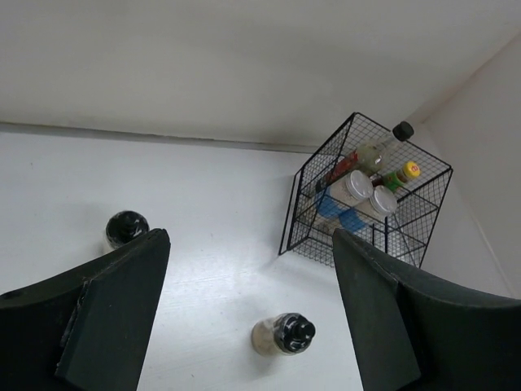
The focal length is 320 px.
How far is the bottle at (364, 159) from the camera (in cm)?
61.9
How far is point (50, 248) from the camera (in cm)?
49.3
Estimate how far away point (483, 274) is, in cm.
74.7
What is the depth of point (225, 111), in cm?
67.2
